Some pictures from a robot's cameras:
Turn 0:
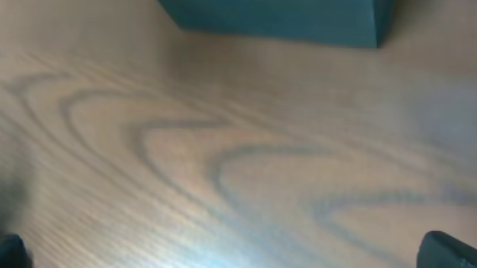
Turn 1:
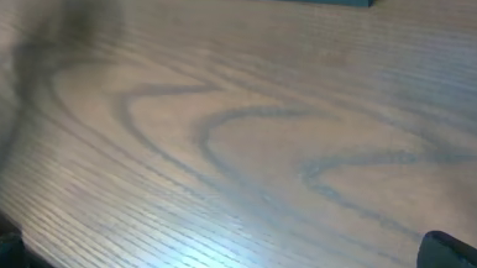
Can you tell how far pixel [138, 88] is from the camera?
Maybe 14.9 in.
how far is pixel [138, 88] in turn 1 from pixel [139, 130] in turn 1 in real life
My estimate is 1.7 in.
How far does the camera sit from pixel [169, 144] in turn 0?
About 14.9 in from the camera.
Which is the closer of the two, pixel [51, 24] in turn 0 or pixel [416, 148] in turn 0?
The closer one is pixel [416, 148] in turn 0.
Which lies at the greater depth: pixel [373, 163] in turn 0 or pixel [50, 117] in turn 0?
Pixel [50, 117] in turn 0 is more distant.
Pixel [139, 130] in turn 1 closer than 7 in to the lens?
Nope
